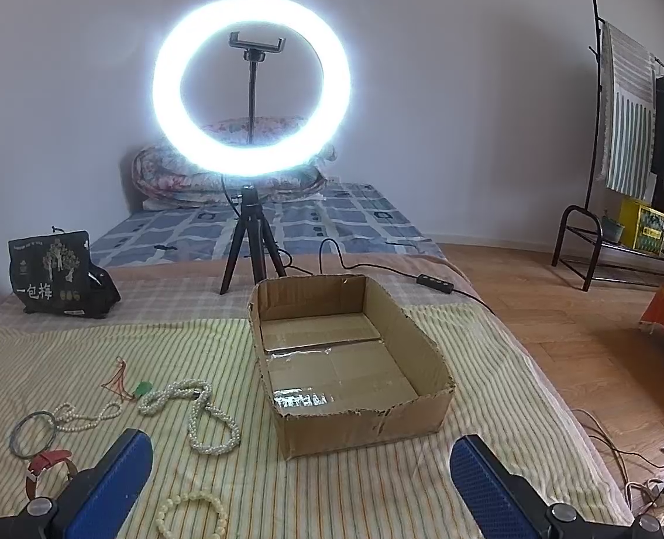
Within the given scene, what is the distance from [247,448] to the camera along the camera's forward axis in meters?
0.299

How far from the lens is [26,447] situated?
0.247 m

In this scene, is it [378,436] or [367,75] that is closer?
[378,436]

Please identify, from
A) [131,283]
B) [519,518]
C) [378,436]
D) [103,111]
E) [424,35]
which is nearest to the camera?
[519,518]

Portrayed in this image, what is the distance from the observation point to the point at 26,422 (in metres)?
0.277

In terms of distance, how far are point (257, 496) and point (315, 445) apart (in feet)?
0.219

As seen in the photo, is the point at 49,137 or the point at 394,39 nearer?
the point at 49,137

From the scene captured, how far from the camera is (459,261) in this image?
5.776 ft

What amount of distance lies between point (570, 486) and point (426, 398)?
0.193 m

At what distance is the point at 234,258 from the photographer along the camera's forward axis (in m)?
0.574

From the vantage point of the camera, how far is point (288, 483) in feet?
0.872

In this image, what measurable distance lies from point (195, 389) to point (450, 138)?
180.1 centimetres

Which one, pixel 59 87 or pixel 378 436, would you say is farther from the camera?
pixel 59 87

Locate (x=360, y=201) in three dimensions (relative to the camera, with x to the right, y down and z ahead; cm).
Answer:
(11.4, -26.9, 140.1)

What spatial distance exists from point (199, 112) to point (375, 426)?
1714 mm

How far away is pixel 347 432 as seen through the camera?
0.279 metres

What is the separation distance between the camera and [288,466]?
0.928 ft

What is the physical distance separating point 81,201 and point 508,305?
157.7 cm

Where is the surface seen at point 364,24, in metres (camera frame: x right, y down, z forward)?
(0.187, -1.231, 1.485)

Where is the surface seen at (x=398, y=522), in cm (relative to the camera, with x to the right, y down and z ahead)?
(5.8, 19.7, 23.1)

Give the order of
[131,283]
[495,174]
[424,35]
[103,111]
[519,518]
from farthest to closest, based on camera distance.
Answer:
[495,174]
[424,35]
[103,111]
[131,283]
[519,518]

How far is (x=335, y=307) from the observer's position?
1.726ft

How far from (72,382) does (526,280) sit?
5.891 ft
